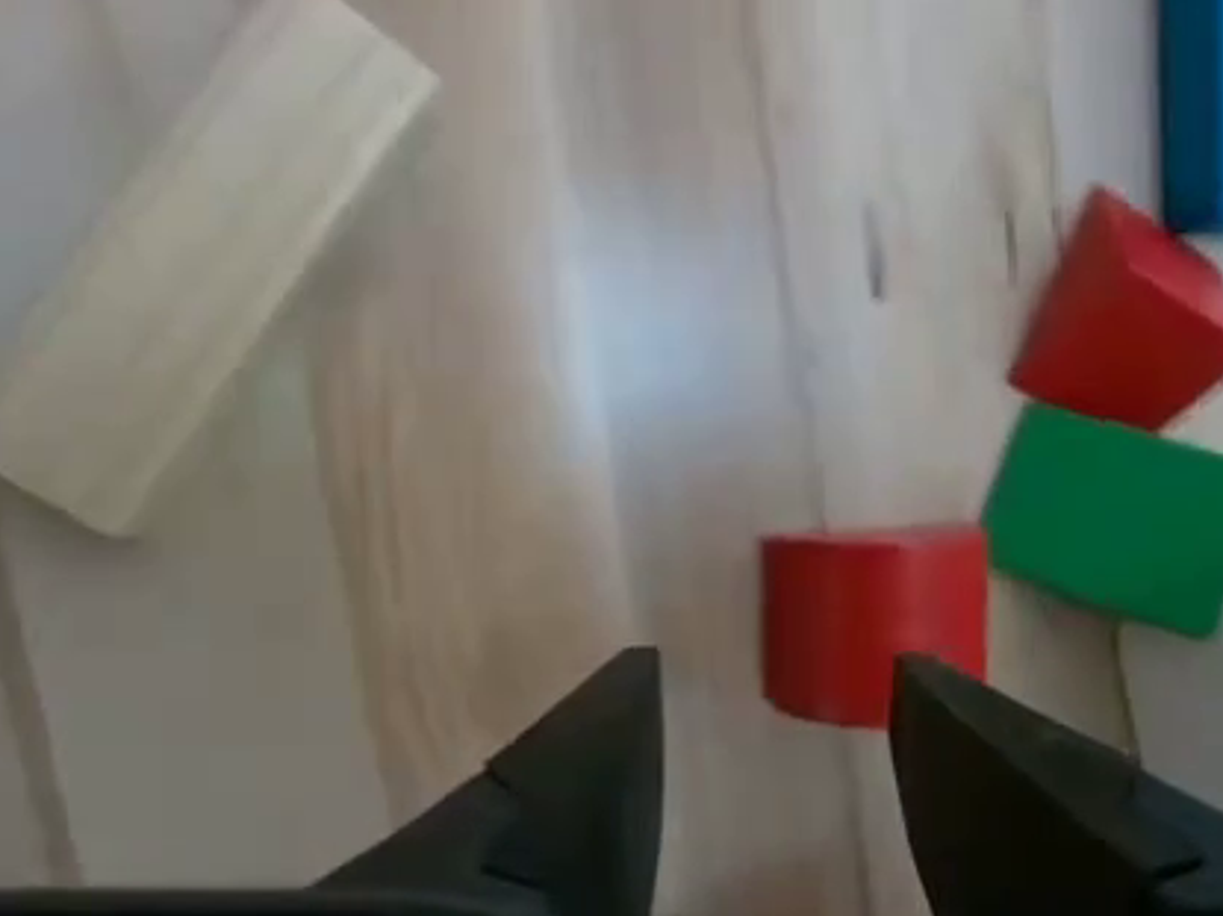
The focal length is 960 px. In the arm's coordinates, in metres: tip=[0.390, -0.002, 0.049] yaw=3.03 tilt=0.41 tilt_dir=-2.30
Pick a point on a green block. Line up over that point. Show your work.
Green block: pixel (1124, 516)
Going straight down, the gripper lands at: (683, 628)
Gap right in the image ≈ 0.071 m
Gap up in the image ≈ 0.019 m
Image right, in the arm's axes = (cos(yaw), sin(yaw)) = (cos(3.03), sin(3.03)) = (-0.994, 0.111)
Image up, in the arm's axes = (-sin(yaw), cos(yaw)) = (-0.111, -0.994)
Move = gap right · image right + gap up · image up = 0.071 · (-0.994, 0.111) + 0.019 · (-0.111, -0.994) = (-0.073, -0.011) m
Target = tip + move = (0.390, -0.002) + (-0.073, -0.011) = (0.317, -0.013) m
Distance to move = √((-0.073)² + (-0.011)²) = 0.074 m
Lined up before moving (within 0.02 m)? 0.074 ≥ 0.02, so no
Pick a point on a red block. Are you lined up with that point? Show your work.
Red block: pixel (873, 617)
Going straight down, the gripper lands at: (683, 628)
Gap right in the image ≈ 0.026 m
Gap up in the image ≈ 0.004 m
Image right, in the arm's axes = (cos(yaw), sin(yaw)) = (cos(3.03), sin(3.03)) = (-0.994, 0.111)
Image up, in the arm's axes = (-sin(yaw), cos(yaw)) = (-0.111, -0.994)
Move = gap right · image right + gap up · image up = 0.026 · (-0.994, 0.111) + 0.004 · (-0.111, -0.994) = (-0.026, -0.001) m
Target = tip + move = (0.390, -0.002) + (-0.026, -0.001) = (0.364, -0.003) m
Distance to move = √((-0.026)² + (-0.001)²) = 0.026 m
Lined up (within 0.02 m)? 0.026 ≥ 0.02, so no
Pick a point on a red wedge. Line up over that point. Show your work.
Red wedge: pixel (1130, 310)
Going straight down, the gripper lands at: (683, 628)
Gap right in the image ≈ 0.072 m
Gap up in the image ≈ 0.053 m
Image right, in the arm's axes = (cos(yaw), sin(yaw)) = (cos(3.03), sin(3.03)) = (-0.994, 0.111)
Image up, in the arm's axes = (-sin(yaw), cos(yaw)) = (-0.111, -0.994)
Move = gap right · image right + gap up · image up = 0.072 · (-0.994, 0.111) + 0.053 · (-0.111, -0.994) = (-0.077, -0.045) m
Target = tip + move = (0.390, -0.002) + (-0.077, -0.045) = (0.313, -0.047) m
Distance to move = √((-0.077)² + (-0.045)²) = 0.089 m
Lined up before moving (within 0.02 m)? 0.089 ≥ 0.02, so no
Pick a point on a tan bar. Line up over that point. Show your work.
Tan bar: pixel (195, 260)
Going straight down, the gripper lands at: (683, 628)
Gap right in the image ≈ -0.069 m
Gap up in the image ≈ 0.053 m
Image right, in the arm's axes = (cos(yaw), sin(yaw)) = (cos(3.03), sin(3.03)) = (-0.994, 0.111)
Image up, in the arm's axes = (-sin(yaw), cos(yaw)) = (-0.111, -0.994)
Move = gap right · image right + gap up · image up = -0.069 · (-0.994, 0.111) + 0.053 · (-0.111, -0.994) = (0.063, -0.060) m
Target = tip + move = (0.390, -0.002) + (0.063, -0.060) = (0.453, -0.062) m
Distance to move = √(0.063² + (-0.060)²) = 0.087 m
Lined up before moving (within 0.02 m)? 0.087 ≥ 0.02, so no
